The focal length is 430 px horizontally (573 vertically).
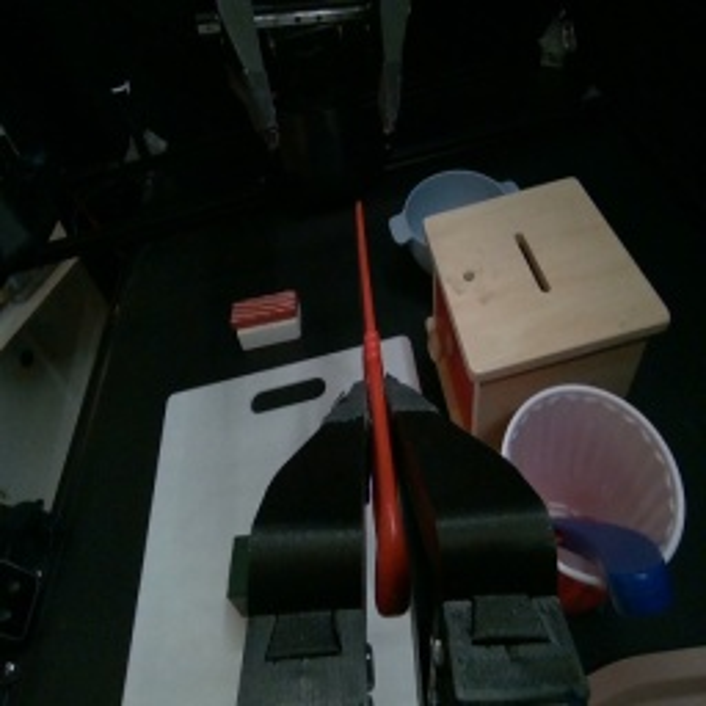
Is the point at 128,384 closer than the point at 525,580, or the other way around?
the point at 525,580

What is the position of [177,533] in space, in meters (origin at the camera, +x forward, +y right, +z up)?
(0.394, -0.164, -0.124)

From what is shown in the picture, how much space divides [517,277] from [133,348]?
44.6 cm

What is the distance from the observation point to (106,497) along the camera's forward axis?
42.5 centimetres

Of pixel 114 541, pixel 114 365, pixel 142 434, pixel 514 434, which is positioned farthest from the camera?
pixel 114 365

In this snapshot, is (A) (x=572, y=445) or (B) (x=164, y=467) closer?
(A) (x=572, y=445)

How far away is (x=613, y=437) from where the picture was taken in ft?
0.944

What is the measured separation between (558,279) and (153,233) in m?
0.571

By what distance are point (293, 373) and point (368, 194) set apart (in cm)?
26.4

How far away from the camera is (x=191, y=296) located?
567mm

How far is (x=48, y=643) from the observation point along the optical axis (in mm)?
358

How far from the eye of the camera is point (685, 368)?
415 mm

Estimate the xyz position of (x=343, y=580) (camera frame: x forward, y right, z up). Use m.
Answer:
(0.064, -0.002, -0.025)

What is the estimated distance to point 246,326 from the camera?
48.6 centimetres

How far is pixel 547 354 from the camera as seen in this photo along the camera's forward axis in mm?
300

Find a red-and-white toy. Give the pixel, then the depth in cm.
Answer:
[266,315], 48.2 cm

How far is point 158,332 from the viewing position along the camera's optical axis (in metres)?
0.539

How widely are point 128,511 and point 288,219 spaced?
14.11 inches
